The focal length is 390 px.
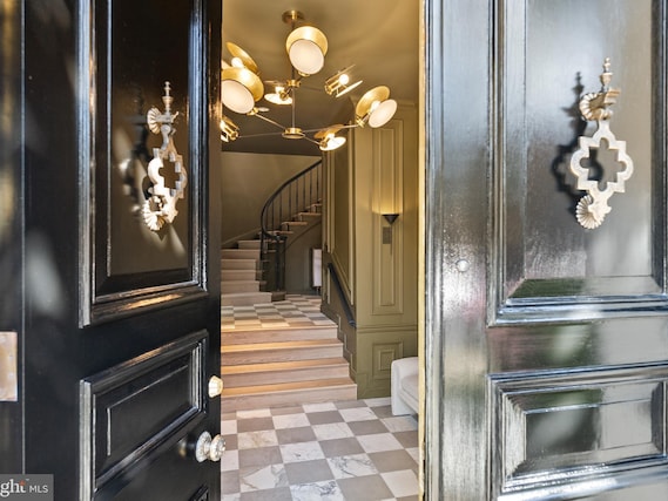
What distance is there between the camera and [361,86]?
384 cm

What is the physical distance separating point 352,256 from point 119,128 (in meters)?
3.49

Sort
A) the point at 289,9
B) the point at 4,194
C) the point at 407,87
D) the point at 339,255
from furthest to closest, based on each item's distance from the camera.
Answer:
the point at 339,255 > the point at 407,87 > the point at 289,9 > the point at 4,194

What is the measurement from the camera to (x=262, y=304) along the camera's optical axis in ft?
21.7

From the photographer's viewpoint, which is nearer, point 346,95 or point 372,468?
point 372,468

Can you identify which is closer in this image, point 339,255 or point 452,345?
point 452,345

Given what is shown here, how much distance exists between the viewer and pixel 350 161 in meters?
4.23

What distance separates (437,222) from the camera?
2.84 feet

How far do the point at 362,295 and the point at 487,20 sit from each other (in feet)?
11.2

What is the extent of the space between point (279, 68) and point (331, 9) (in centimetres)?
113

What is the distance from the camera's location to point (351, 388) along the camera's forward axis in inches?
162

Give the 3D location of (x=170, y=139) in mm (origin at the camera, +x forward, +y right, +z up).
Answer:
(909, -377, 259)

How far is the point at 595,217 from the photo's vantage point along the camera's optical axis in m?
0.93

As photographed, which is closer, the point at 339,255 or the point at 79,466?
the point at 79,466

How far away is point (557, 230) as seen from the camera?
3.06 ft

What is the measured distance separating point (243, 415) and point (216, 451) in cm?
287

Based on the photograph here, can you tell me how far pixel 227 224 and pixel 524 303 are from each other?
8.25m

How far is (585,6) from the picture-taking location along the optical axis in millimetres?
953

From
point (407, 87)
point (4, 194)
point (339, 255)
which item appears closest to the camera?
point (4, 194)

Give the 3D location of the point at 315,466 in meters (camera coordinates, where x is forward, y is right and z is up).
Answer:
(2.79, -0.13, -1.55)

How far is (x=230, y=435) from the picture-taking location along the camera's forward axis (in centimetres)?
328

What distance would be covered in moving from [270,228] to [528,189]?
8.28 metres

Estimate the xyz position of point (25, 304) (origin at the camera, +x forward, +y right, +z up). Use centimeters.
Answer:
(61, -47, -8)
